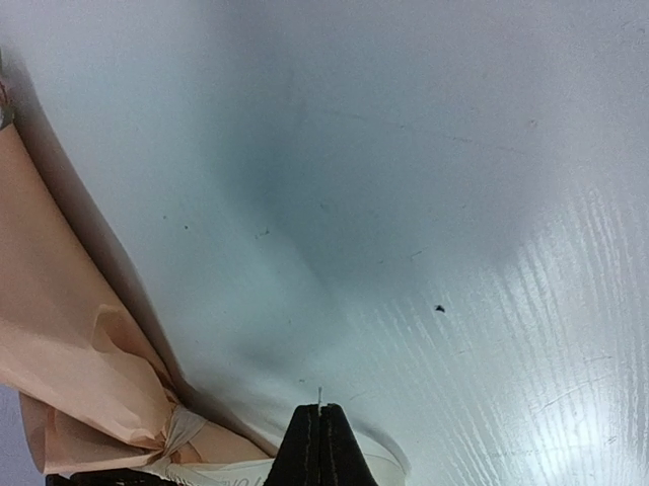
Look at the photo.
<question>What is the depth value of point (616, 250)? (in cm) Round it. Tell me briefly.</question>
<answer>Roughly 8 cm from the viewpoint.</answer>
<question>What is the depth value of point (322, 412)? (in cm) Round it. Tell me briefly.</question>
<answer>Roughly 9 cm from the viewpoint.</answer>
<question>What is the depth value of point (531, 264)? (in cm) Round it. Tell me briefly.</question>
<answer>Roughly 10 cm from the viewpoint.</answer>
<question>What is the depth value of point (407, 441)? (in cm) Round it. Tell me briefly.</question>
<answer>Roughly 16 cm from the viewpoint.</answer>
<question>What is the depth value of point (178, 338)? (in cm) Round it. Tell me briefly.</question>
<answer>Roughly 19 cm from the viewpoint.</answer>
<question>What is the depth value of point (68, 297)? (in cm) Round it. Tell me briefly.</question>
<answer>Roughly 14 cm from the viewpoint.</answer>
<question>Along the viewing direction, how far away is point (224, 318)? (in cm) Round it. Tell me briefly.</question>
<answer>Estimated at 16 cm.</answer>
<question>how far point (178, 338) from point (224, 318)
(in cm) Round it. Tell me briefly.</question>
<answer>Approximately 5 cm.</answer>
